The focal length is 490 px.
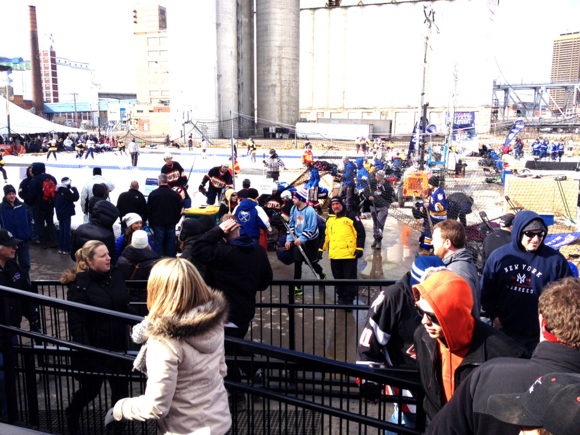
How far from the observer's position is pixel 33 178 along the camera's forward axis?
10289mm

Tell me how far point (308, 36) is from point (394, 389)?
230ft

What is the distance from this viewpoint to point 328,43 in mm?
67125

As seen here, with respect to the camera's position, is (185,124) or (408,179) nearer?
(408,179)

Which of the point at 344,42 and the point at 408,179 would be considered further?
the point at 344,42

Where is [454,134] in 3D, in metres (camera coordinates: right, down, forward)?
(11.51, -5.80, 34.25)

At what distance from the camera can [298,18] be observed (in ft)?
180

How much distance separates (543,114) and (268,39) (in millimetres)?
36914

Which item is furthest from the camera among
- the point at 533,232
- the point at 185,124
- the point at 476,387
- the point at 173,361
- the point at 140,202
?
the point at 185,124

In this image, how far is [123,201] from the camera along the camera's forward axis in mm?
9258

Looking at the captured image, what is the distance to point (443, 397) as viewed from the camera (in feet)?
8.29

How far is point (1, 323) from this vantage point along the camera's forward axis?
11.9ft

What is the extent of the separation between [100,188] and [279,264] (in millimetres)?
3738

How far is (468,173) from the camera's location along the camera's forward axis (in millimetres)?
27469

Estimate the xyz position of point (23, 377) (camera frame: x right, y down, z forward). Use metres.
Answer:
(-2.17, 1.30, 3.98)

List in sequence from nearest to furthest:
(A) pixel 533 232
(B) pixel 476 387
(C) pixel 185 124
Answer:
(B) pixel 476 387
(A) pixel 533 232
(C) pixel 185 124

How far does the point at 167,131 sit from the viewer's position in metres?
62.0

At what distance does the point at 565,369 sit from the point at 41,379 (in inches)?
190

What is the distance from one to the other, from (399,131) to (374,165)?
4820 centimetres

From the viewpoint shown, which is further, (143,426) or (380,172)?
(380,172)

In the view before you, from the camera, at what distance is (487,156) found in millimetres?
30344

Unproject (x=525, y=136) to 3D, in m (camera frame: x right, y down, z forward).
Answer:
(21.04, -7.22, 43.78)

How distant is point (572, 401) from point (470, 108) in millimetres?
64534
